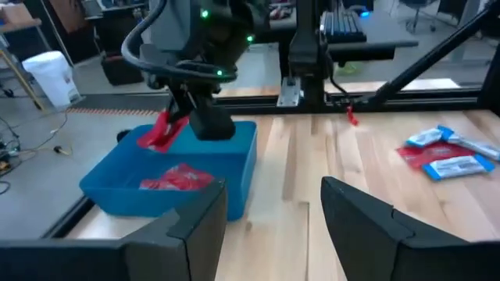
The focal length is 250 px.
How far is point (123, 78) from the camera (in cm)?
374.0
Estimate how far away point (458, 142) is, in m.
0.42
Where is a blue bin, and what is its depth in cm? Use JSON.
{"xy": [223, 158], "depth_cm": 49.5}
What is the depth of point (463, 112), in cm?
52.1
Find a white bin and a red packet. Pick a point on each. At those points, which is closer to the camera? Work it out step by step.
White bin: pixel (48, 66), depth ~ 316.0 cm
Red packet: pixel (441, 151), depth ~ 41.9 cm
Depths: 41.9 < 316.0
Closer: red packet
